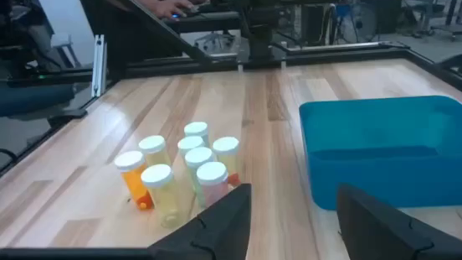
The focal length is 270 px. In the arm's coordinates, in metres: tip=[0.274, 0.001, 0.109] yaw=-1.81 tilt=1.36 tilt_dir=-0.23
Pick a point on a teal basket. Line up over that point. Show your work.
Teal basket: pixel (408, 148)
Spot straight below the gripper: below the picture
Offset right in the picture ≈ 0.168 m
Offset up in the picture ≈ 0.219 m
Picture right, in the arm's axes = (cos(yaw), sin(yaw)) = (cos(-1.81), sin(-1.81)) = (-0.237, -0.972)
Picture up, in the arm's axes = (-sin(yaw), cos(yaw)) = (0.972, -0.237)
Move = offset right × picture right + offset up × picture up = 0.168 × (-0.237, -0.972) + 0.219 × (0.972, -0.237) = (0.173, -0.215) m
Target = tip + move = (0.274, 0.001) + (0.173, -0.215) = (0.447, -0.214) m
Length of the move = √(0.173² + (-0.215)²) = 0.276 m
Already lined up (within 0.02 m)? 0.276 ≥ 0.02, so no
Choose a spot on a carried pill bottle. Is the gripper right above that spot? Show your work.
Carried pill bottle: pixel (129, 162)
Spot straight below the gripper: below the picture
Offset right in the picture ≈ -0.149 m
Offset up in the picture ≈ 0.130 m
Picture right, in the arm's axes = (cos(yaw), sin(yaw)) = (cos(-1.81), sin(-1.81)) = (-0.237, -0.972)
Picture up, in the arm's axes = (-sin(yaw), cos(yaw)) = (0.972, -0.237)
Move = offset right × picture right + offset up × picture up = -0.149 × (-0.237, -0.972) + 0.130 × (0.972, -0.237) = (0.162, 0.114) m
Target = tip + move = (0.274, 0.001) + (0.162, 0.114) = (0.436, 0.115) m
Length of the move = √(0.162² + 0.114²) = 0.198 m
Lined up (within 0.02 m)? 0.198 ≥ 0.02, so no
